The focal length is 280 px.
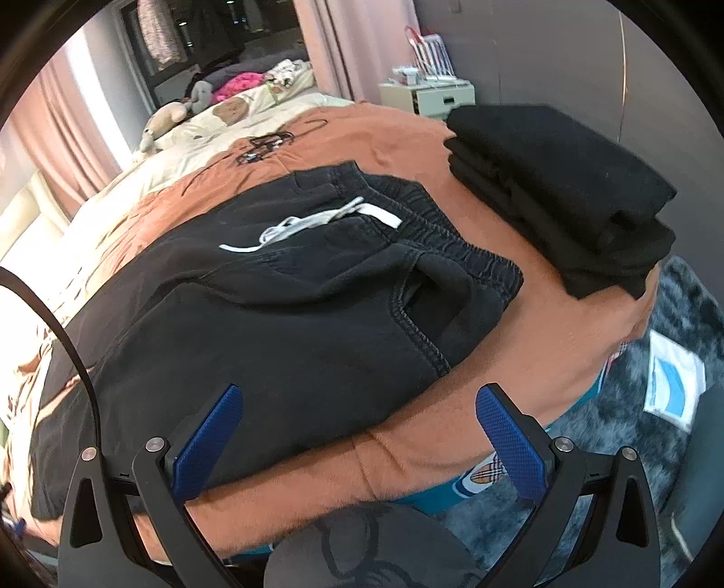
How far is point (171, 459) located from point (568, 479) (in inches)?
4.22

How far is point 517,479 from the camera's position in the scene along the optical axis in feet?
0.221

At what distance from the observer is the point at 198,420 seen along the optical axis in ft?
0.260

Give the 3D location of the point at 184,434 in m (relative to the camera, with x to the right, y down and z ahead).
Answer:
(-0.055, 0.042, 0.071)

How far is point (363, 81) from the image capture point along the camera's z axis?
1217 millimetres

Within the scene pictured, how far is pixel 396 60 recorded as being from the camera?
3.802ft

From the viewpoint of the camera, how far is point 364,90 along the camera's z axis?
1260 mm

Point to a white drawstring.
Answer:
(312, 223)

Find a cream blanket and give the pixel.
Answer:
(219,136)

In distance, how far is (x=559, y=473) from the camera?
50mm

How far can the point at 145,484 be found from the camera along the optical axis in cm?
4.6

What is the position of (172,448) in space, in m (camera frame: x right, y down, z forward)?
(-0.055, 0.044, 0.064)

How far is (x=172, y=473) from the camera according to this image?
0.056m

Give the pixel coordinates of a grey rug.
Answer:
(634,407)
